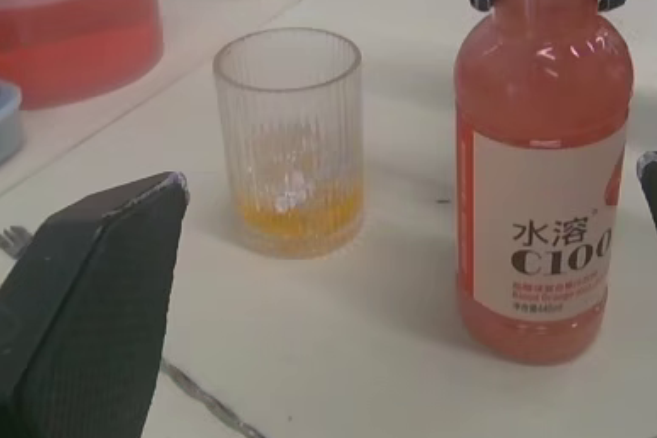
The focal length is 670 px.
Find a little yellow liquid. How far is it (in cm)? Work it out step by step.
Location: (289, 213)
Opposite edges: (248, 230), (362, 212)
Span in pixels = √((362 - 248)² + (230 - 212)²) = 115 px
True span ≈ 5.7 cm
Distance from the camera = focal length · true span / span in pixels = 670 · 5.7 / 115 = 33.2 cm
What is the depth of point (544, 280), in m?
0.246
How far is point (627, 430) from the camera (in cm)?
23.7
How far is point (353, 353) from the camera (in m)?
0.276
